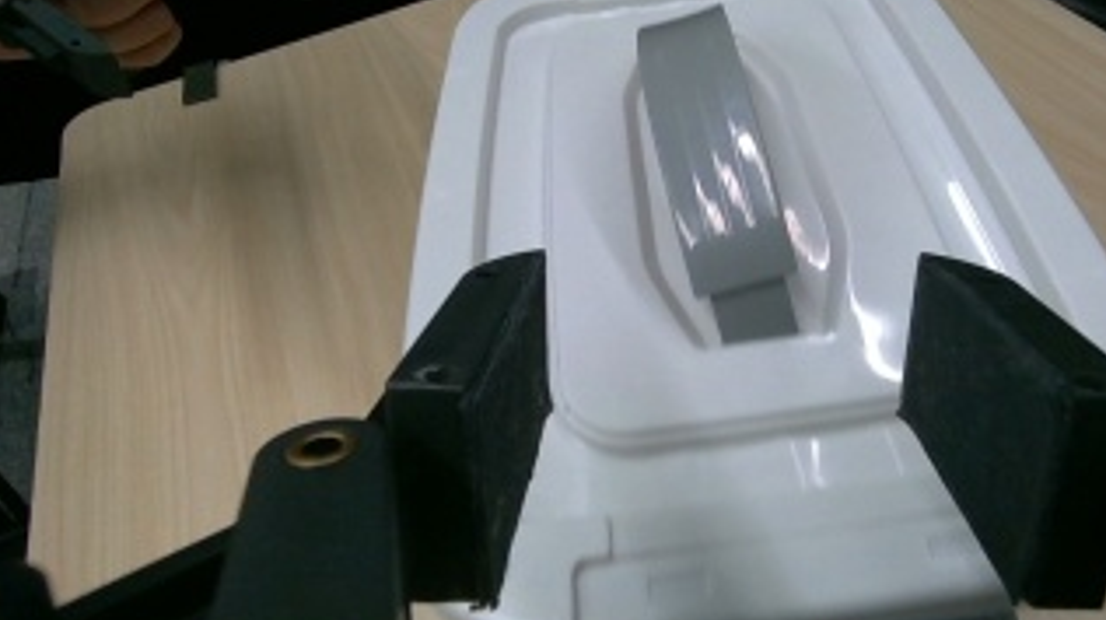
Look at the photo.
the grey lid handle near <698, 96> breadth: 2.5 centimeters
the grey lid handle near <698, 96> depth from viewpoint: 20.2 centimeters
